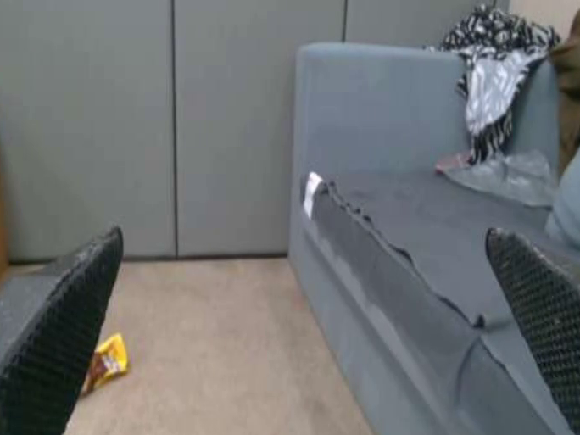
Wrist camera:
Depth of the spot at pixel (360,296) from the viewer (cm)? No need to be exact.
Somewhere near 76cm.

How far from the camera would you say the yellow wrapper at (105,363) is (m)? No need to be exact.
That's 0.84m.

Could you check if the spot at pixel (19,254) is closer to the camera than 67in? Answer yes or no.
yes

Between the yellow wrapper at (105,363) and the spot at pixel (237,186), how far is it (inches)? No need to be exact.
Straight line: 25in.

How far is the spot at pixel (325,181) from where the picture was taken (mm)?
Its depth is about 1026mm.

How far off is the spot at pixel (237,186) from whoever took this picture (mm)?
Around 1344mm.

